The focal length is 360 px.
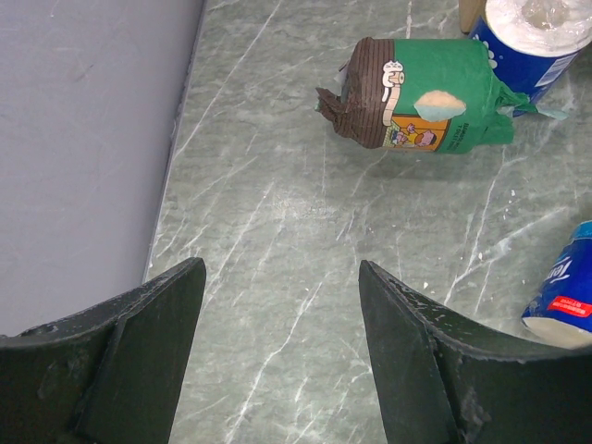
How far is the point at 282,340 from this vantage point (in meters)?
0.385

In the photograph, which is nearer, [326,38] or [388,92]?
[388,92]

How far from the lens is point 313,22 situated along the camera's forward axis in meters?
0.488

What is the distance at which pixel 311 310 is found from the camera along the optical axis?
390 mm

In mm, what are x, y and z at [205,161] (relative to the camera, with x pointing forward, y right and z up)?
(449, -110, 78)

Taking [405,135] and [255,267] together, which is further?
[255,267]

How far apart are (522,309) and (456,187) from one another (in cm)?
14.5

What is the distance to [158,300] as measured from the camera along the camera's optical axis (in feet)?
0.336

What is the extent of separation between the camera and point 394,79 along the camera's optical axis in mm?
339

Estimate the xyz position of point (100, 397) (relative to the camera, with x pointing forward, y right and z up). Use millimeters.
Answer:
(73, -40, -35)

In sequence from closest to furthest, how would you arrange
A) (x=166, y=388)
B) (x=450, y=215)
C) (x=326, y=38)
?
(x=166, y=388), (x=450, y=215), (x=326, y=38)

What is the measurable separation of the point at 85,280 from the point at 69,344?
1.096 ft

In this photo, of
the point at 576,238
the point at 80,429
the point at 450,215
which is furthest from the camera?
the point at 450,215

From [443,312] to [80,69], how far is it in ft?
1.199

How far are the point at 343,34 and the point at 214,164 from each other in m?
0.244

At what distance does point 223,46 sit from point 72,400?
0.511 metres

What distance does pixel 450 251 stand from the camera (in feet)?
1.285

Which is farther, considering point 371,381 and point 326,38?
point 326,38

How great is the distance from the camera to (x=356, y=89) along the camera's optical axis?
0.351 metres

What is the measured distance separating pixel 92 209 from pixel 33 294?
93mm

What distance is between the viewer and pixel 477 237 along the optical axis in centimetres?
39.2

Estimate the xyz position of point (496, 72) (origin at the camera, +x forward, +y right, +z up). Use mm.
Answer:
(366, 205, 155)

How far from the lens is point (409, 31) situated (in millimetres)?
470
